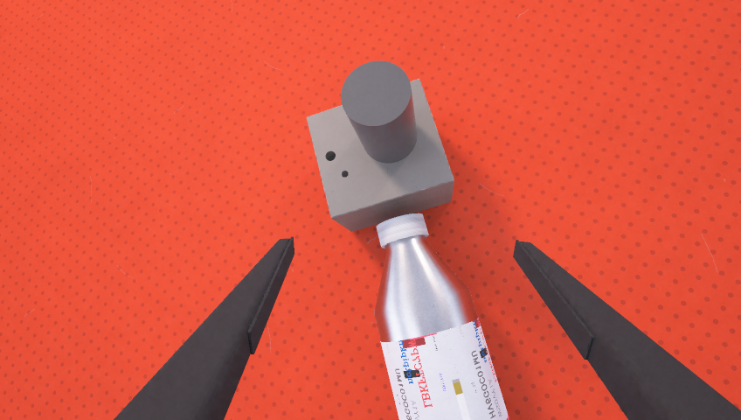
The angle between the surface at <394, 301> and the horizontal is 38°.
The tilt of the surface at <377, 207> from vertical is 1°.
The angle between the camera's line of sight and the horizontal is 74°.
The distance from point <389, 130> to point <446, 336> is 10.6 centimeters.
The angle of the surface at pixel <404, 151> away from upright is 0°.
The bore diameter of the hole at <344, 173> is 0.4 centimeters.
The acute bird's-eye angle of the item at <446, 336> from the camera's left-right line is 76°.
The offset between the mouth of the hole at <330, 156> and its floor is 0.7 centimeters.
